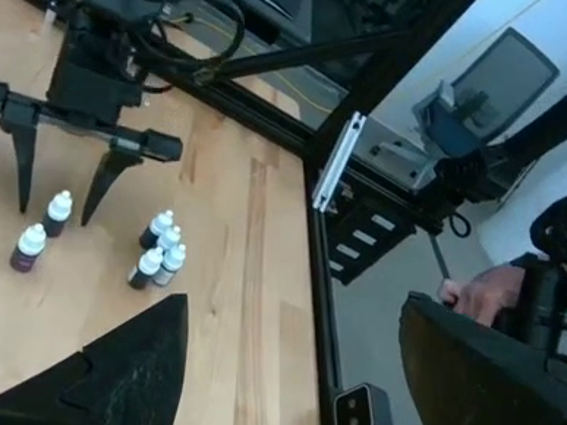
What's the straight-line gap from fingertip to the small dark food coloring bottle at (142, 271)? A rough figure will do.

31 centimeters in a straight line.

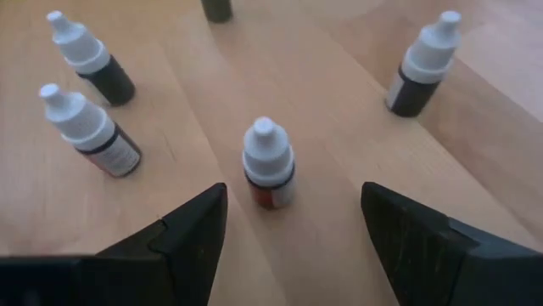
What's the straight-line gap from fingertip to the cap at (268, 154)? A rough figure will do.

3 centimeters in a straight line.

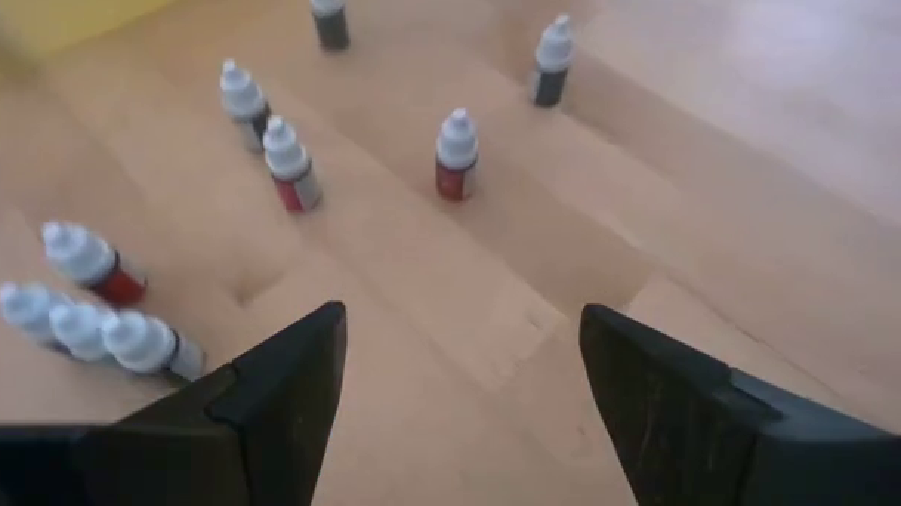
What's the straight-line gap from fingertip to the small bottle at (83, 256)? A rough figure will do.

15 centimeters in a straight line.

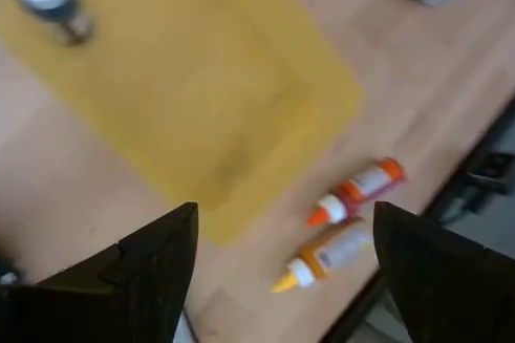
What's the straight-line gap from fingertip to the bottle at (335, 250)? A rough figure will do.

26 centimeters in a straight line.

